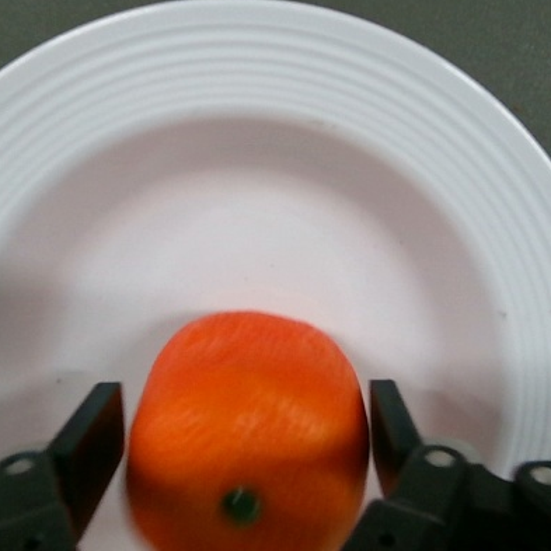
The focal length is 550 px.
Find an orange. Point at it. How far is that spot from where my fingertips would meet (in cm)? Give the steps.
Where the fingertips would meet: pixel (247, 425), depth ~ 16.4 cm
Orange: pixel (246, 429), depth ~ 12.5 cm
Forward = object depth - fingertip depth = 12.5 - 16.4 = -3.9 cm
Right of the fingertips ~ 0.2 cm
Down from the fingertips ~ -1.4 cm
Distance = sqrt(forward**2 + right**2 + down**2) = sqrt((-3.9)**2 + 0.2**2 + (-1.4)**2) = 4.1 cm
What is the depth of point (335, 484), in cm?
12.9
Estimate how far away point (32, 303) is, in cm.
16.9
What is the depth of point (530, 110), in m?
0.183
